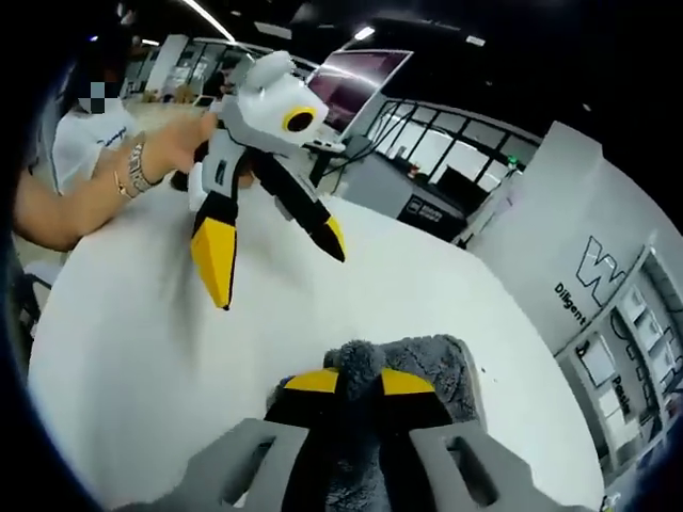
Does the monitor at (x=363, y=81) fall at a range of less than 0.57 feet from the camera?
[a] Yes
[b] No
b
Does the towel at (x=358, y=367) fall at a range of less than 0.7 feet from the camera?
[a] No
[b] Yes
b
Does the point at (x=454, y=127) fall at a range of less than 9 feet from the camera?
[a] Yes
[b] No
b
Does the point at (x=426, y=102) fall at a range of less than 20 feet from the camera?
[a] Yes
[b] No
a
Does the point at (x=543, y=320) fall at a range of less than 2.6 feet from the camera?
[a] Yes
[b] No
b
